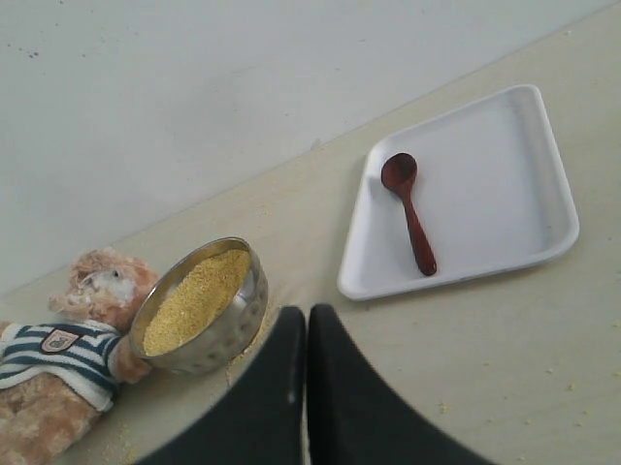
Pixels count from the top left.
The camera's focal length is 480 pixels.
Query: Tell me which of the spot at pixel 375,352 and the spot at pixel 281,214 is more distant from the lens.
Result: spot at pixel 281,214
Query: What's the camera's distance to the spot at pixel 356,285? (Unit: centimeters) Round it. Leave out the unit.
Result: 42
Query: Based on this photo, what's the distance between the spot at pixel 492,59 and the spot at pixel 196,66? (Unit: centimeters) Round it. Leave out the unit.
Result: 39
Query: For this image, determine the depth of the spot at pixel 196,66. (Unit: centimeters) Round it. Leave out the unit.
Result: 65
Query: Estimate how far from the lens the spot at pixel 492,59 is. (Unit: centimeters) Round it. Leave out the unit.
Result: 61
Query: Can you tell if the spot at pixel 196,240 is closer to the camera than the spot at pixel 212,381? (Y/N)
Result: N
